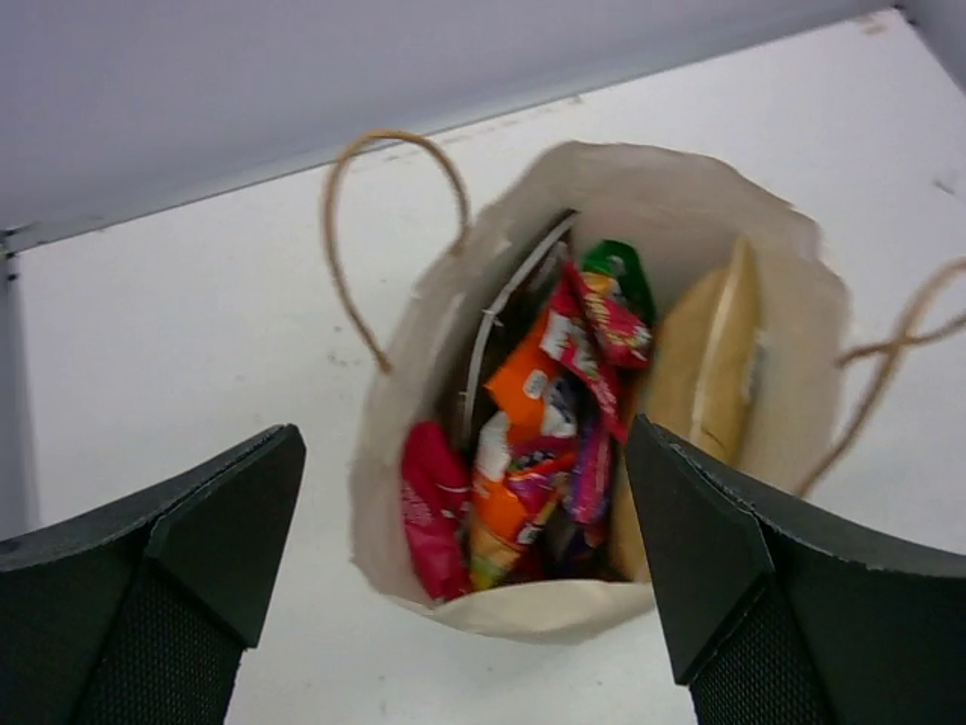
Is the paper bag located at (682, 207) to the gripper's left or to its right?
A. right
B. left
A.
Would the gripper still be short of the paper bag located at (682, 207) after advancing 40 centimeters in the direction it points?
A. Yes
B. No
B.
